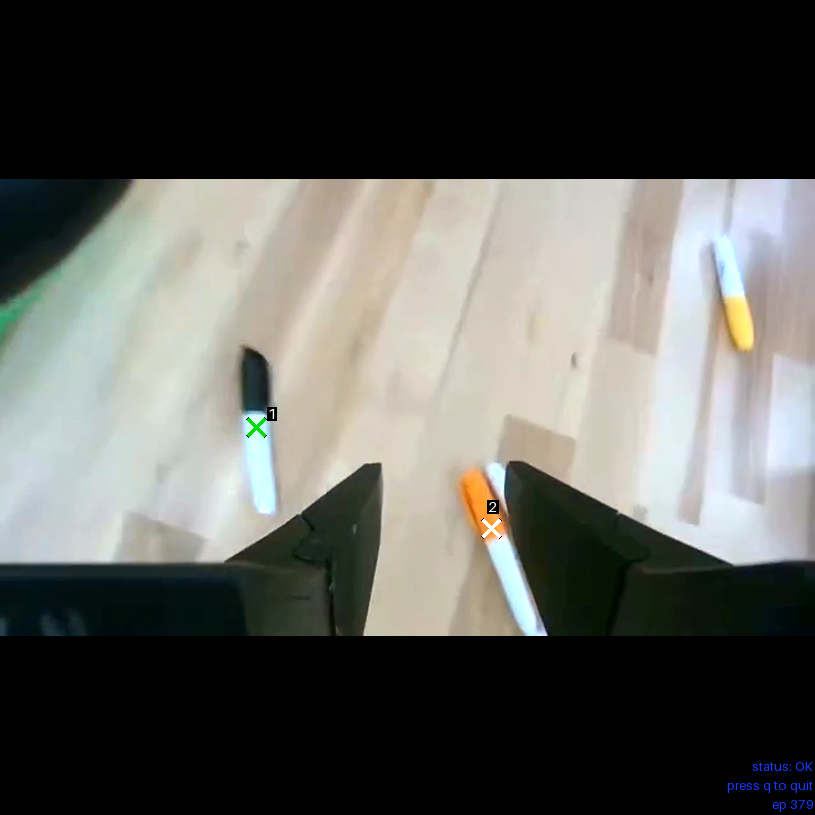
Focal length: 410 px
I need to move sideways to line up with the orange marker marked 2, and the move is 33 mm to the right.
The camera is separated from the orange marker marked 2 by 220 mm.
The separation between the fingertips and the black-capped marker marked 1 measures 137 mm.
